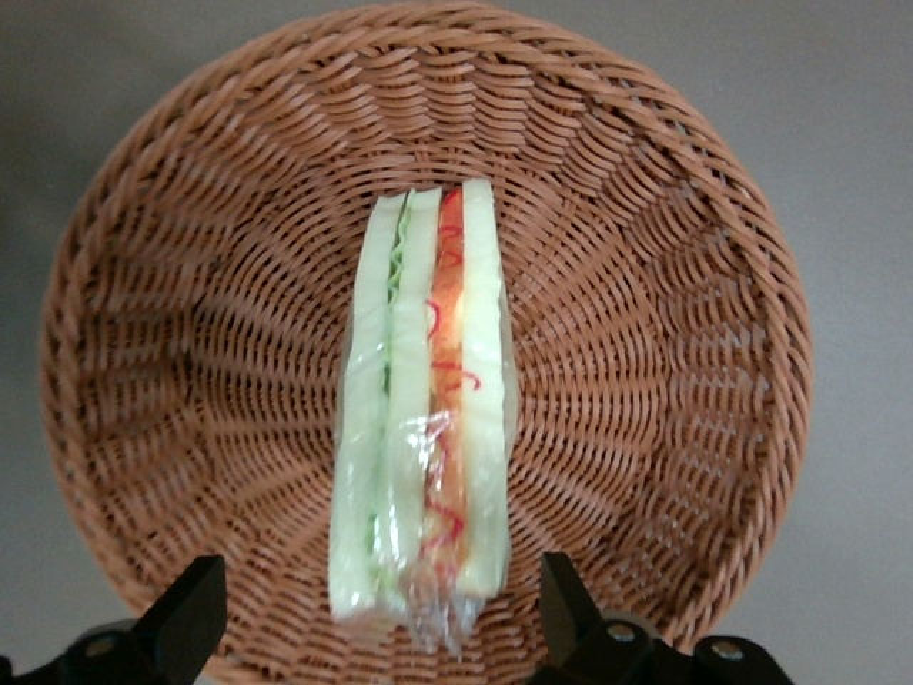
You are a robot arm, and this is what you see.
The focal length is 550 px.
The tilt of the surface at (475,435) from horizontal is 33°.
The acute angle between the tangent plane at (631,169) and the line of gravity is 28°.
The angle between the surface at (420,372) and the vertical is 45°.
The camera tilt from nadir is 11°.
